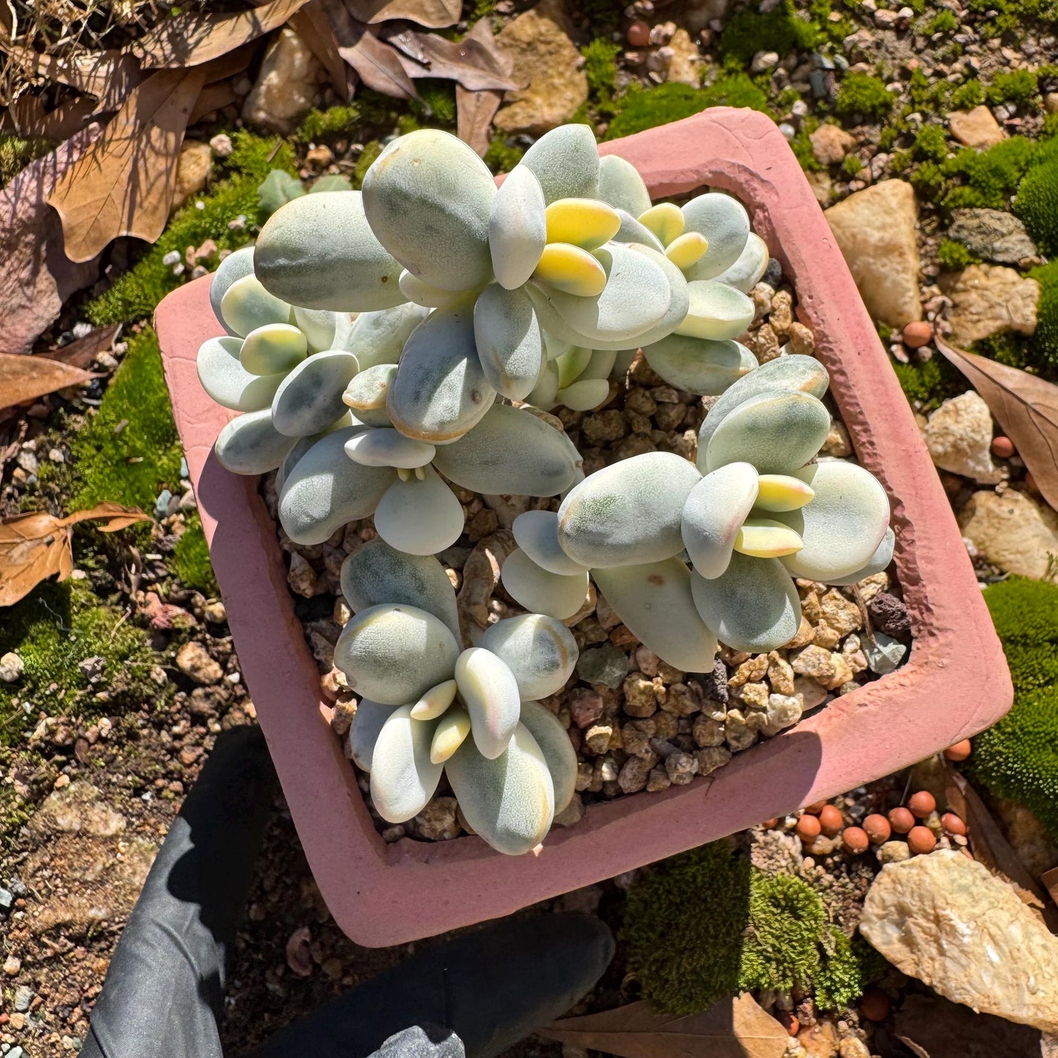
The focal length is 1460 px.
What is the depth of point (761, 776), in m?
0.265
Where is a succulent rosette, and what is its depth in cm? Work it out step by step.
Position in the image: (712, 527)
Endpoints: (522, 603), (865, 470)
Span in the image = √((865 − 522)² + (603 − 470)²) = 368 px
True span ≈ 5.5 cm
Depth = focal length × true span / span in the image = 1460 × 5.5 / 368 = 21.8 cm
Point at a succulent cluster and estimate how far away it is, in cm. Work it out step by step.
Position in the image: (468, 405)
Endpoints: (383, 151), (684, 670)
Span in the image = √((684 − 383)² + (670 − 151)²) = 600 px
True span ≈ 9.2 cm
Depth = focal length × true span / span in the image = 1460 × 9.2 / 600 = 22.4 cm
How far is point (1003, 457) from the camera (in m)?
0.375
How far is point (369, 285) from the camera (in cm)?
21.4
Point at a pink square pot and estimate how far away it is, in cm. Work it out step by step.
Position in the image: (682, 813)
Endpoints: (289, 800), (917, 432)
Span in the image = √((917 − 289)² + (800 − 432)²) = 728 px
True span ≈ 13.4 cm
Depth = focal length × true span / span in the image = 1460 × 13.4 / 728 = 26.9 cm
